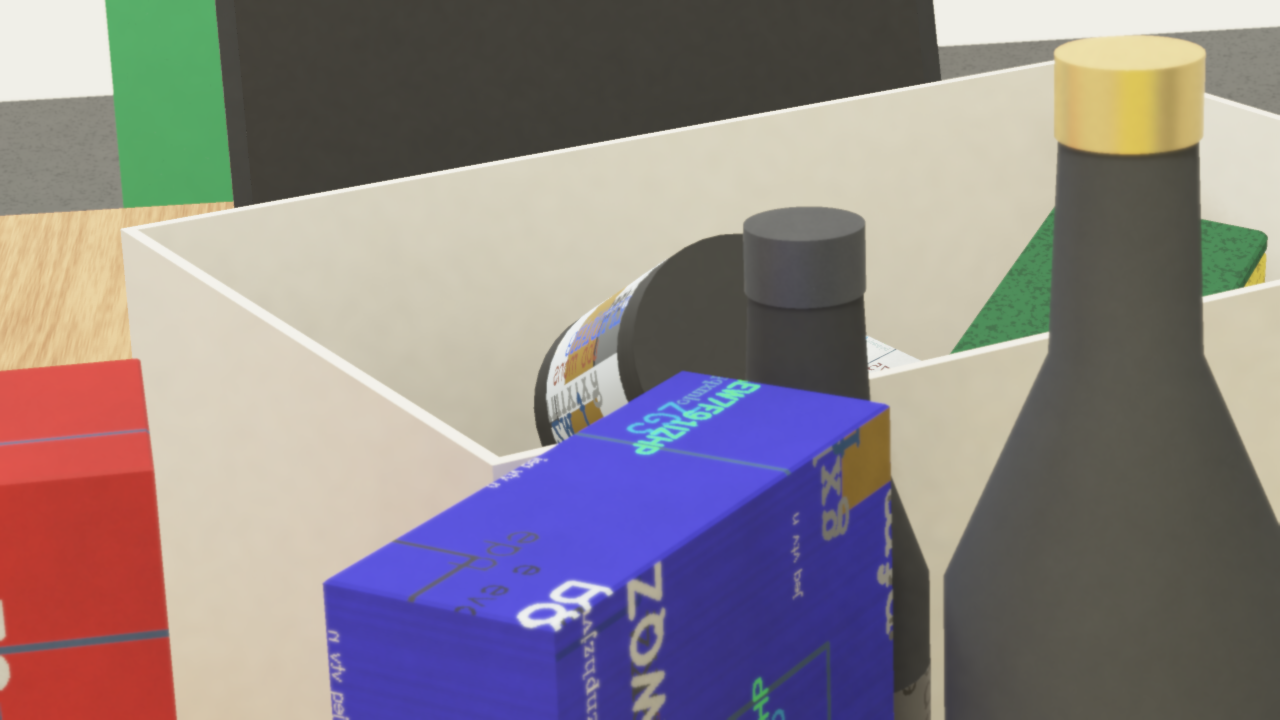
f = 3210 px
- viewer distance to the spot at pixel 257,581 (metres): 0.975
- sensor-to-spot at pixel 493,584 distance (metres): 0.652
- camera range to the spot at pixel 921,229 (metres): 1.177
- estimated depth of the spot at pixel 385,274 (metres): 1.071
